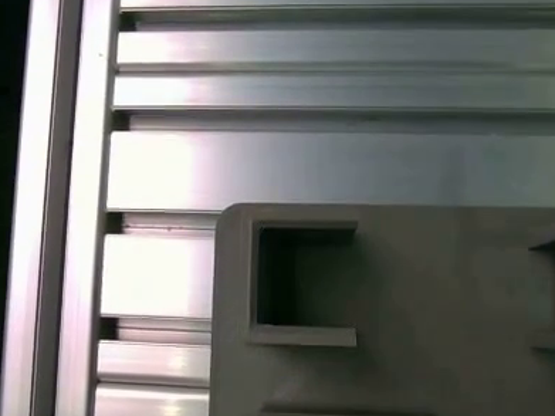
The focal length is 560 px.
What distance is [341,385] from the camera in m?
0.186

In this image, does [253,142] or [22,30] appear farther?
[22,30]

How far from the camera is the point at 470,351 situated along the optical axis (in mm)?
186

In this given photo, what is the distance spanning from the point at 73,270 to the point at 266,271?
0.260 feet

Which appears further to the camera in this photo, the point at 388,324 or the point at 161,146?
the point at 161,146

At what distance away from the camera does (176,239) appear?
0.674 ft

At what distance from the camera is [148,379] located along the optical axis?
0.198 metres

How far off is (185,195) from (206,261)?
0.026 m

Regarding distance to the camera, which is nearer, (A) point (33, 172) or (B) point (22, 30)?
(A) point (33, 172)

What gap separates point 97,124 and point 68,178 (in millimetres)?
24

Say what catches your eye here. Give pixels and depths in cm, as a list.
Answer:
- grey tray (483, 384): 18.4 cm

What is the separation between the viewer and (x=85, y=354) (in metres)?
0.200

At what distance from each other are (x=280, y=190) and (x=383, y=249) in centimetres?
4.3

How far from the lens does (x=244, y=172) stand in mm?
208

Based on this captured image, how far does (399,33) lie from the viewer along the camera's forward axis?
0.216m

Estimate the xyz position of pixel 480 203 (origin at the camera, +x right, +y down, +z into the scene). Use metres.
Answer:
(0.071, -0.001, 0.201)

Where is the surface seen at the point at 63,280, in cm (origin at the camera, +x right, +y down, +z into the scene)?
(-8.1, 2.7, 20.7)

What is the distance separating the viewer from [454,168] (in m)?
0.204
